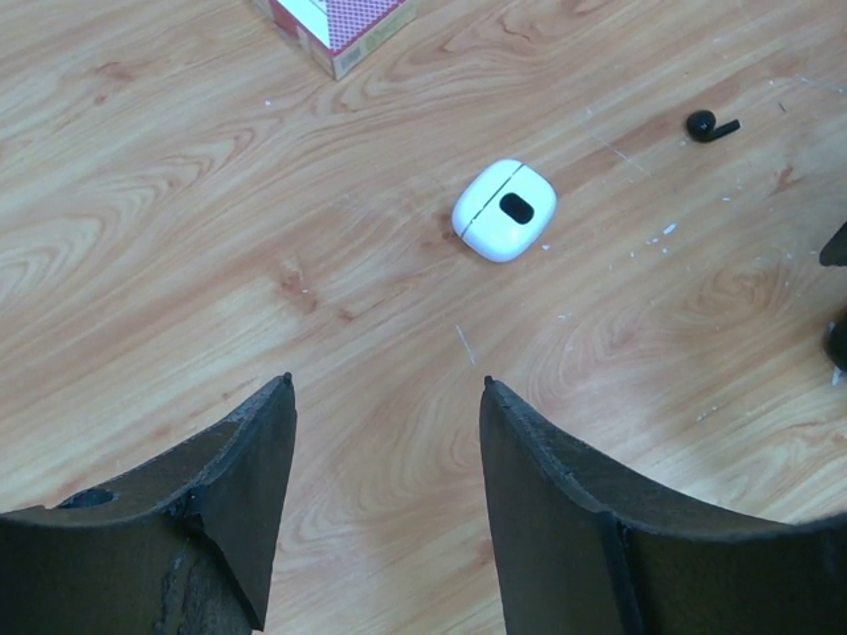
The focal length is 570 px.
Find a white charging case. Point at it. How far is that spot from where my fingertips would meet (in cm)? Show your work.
Where the fingertips would meet: pixel (387, 390), depth ≈ 14.9 cm
White charging case: pixel (504, 208), depth ≈ 29.7 cm
Ahead = object depth - fingertip depth = 29.7 - 14.9 = 14.8 cm
Right of the fingertips ≈ 6.0 cm
Down from the fingertips ≈ -7.7 cm
Distance = √(ahead² + right² + down²) = √(14.8² + 6.0² + (-7.7)²) = 17.7 cm
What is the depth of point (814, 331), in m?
0.303
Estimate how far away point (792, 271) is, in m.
0.311
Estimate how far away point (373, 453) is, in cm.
29.6
